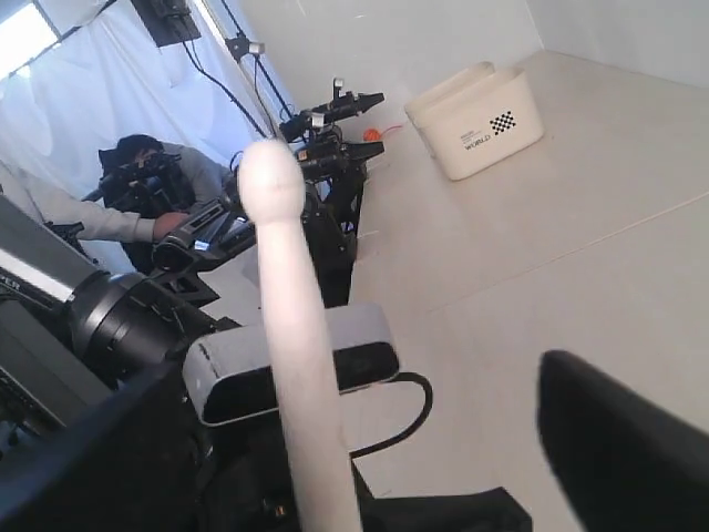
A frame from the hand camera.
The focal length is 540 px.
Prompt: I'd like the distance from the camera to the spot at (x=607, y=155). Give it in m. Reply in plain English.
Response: The spot at (x=607, y=155) appears at a camera distance of 0.908 meters.

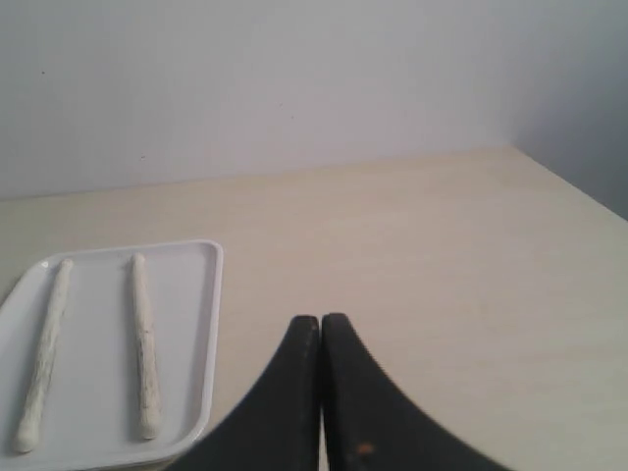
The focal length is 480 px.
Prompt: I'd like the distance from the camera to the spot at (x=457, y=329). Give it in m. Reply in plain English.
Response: The spot at (x=457, y=329) appears at a camera distance of 0.397 meters.

